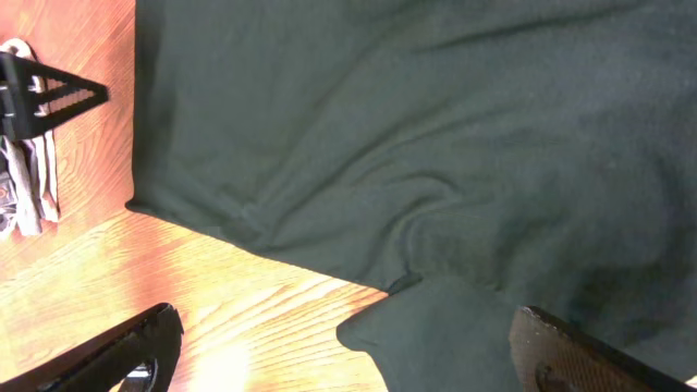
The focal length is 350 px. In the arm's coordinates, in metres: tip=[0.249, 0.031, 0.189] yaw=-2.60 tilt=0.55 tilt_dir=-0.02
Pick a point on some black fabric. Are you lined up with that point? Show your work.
Black fabric: at (433, 148)
Spot straight below the gripper: (465, 206)
Gap right in the picture ~ -0.026 m
Gap up in the picture ~ 0.044 m
Picture right, in the arm's axes = (cos(yaw), sin(yaw)) = (cos(-2.60), sin(-2.60)) = (-0.857, -0.516)
Picture up, in the arm's axes = (-sin(yaw), cos(yaw)) = (0.516, -0.857)
Move = gap right * picture right + gap up * picture up = -0.026 * (-0.857, -0.516) + 0.044 * (0.516, -0.857) = (0.045, -0.024) m
Target = tip + move = (0.249, 0.031) + (0.045, -0.024) = (0.294, 0.007) m
Distance to move = sqrt(0.045**2 + (-0.024)**2) = 0.051 m
Lined up (within 0.02 m)? 0.051 >= 0.02, so no
